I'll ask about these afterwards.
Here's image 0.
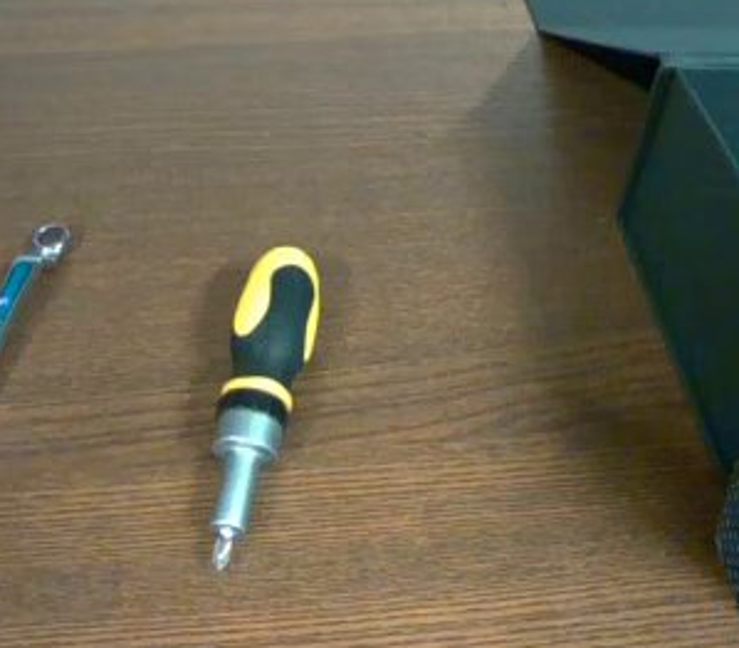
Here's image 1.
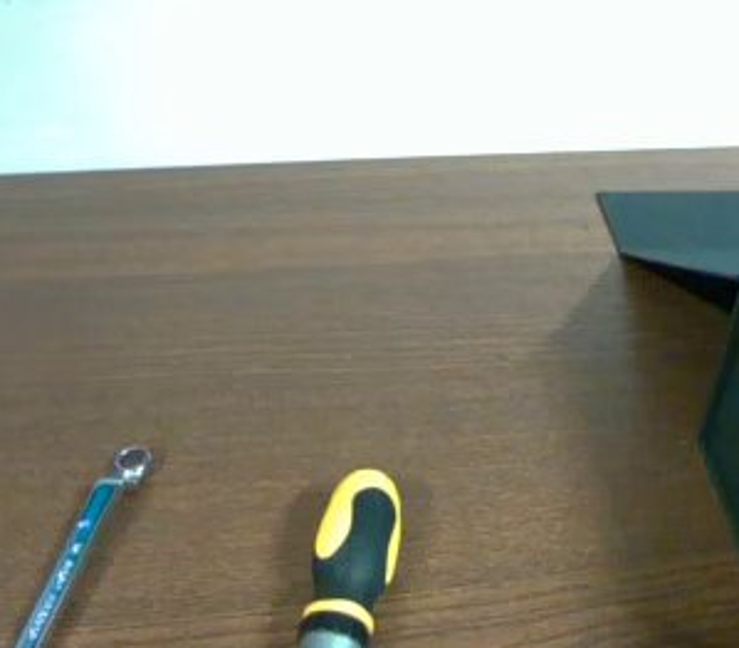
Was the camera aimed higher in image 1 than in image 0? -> Yes.
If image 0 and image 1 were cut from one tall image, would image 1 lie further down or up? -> Up.
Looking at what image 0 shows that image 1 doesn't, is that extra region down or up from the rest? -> Down.
